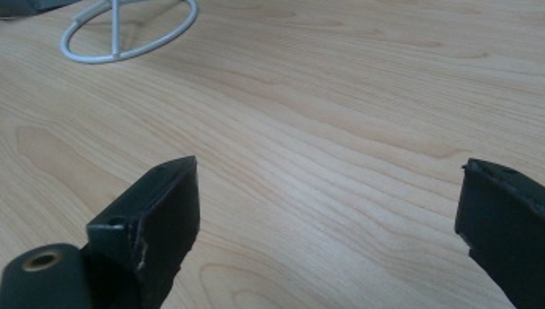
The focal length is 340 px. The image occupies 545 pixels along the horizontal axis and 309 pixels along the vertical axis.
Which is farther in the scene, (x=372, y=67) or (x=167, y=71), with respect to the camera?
(x=167, y=71)

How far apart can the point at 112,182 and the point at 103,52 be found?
172mm

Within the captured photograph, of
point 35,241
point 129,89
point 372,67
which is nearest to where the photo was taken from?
point 35,241

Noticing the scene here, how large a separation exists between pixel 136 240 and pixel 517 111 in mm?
217

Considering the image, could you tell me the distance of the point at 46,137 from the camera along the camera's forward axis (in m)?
0.254

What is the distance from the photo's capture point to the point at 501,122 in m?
0.190

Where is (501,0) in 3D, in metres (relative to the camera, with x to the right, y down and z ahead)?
(0.193, -0.130, 0.278)

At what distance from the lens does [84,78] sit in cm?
30.3

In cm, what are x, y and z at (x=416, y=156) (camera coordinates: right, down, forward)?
(8.0, 0.1, 18.4)

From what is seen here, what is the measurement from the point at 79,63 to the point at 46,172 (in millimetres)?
136

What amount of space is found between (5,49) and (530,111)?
18.43 inches

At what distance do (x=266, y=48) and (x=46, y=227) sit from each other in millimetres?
199

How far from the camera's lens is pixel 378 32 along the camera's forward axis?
10.85 inches

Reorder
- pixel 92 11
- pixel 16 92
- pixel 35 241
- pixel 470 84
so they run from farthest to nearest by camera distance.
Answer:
pixel 92 11
pixel 16 92
pixel 470 84
pixel 35 241

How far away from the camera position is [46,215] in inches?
8.01

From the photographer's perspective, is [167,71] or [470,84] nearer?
[470,84]

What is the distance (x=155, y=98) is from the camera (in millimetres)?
265

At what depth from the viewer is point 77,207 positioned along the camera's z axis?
20.3 cm

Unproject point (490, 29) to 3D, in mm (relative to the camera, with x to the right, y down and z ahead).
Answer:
(167, -96, 253)

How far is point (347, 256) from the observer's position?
153 millimetres

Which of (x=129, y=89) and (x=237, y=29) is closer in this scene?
(x=129, y=89)

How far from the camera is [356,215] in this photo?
167 millimetres

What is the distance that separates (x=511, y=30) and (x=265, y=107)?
0.640 feet
